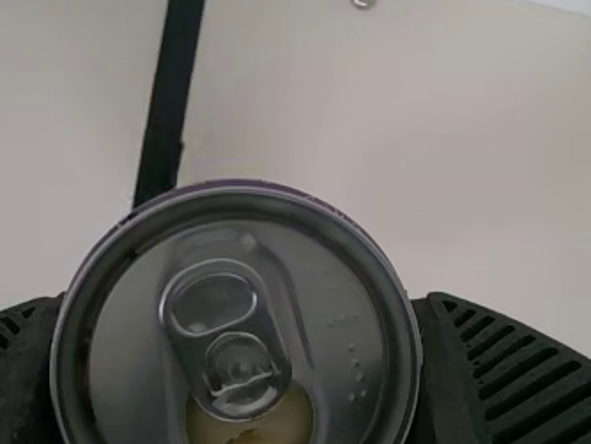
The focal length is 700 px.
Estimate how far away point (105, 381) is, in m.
0.101
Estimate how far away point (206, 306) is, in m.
0.099
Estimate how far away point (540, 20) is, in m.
0.377
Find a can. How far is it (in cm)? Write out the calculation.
Location: (237, 349)
Endpoints: (52, 367), (420, 367)
Apparent span = 420 − 52 = 368 px
True span ≈ 5.3 cm
Depth = focal length × true span ÷ apparent span = 700 × 5.3 ÷ 368 = 10.1 cm
